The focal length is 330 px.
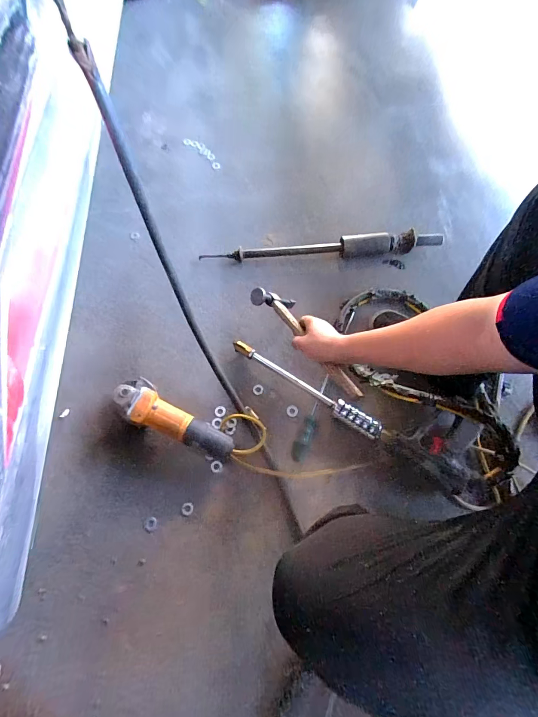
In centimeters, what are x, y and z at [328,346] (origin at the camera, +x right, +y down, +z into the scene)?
(10.9, -2.3, 59.6)

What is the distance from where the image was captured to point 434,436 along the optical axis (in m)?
0.669

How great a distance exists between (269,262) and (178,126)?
0.653 m

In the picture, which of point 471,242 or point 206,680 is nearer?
point 206,680

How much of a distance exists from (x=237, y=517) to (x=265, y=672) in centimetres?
24.7

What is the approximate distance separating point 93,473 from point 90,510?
0.067 meters

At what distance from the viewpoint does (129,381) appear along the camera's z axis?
742mm

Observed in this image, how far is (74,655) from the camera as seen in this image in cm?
57.3

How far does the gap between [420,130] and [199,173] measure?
0.814 meters

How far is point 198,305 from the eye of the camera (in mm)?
822

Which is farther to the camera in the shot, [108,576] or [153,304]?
[153,304]

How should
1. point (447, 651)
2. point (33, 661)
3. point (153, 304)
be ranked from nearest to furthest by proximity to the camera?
point (447, 651), point (33, 661), point (153, 304)

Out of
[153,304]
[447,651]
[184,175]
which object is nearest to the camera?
[447,651]

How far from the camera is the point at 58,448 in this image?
0.685m

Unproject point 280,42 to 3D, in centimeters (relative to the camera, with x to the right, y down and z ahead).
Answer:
(4.4, -113.5, 116.3)

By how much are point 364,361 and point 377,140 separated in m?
0.981

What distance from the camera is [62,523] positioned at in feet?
2.101

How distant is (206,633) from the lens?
0.590m

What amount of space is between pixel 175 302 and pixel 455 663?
0.791 m

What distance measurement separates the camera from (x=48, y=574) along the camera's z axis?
0.605 metres

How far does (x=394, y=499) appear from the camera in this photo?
66.3cm

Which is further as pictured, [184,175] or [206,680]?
[184,175]

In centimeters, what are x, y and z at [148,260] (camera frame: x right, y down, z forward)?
(-32.0, -26.1, 87.3)
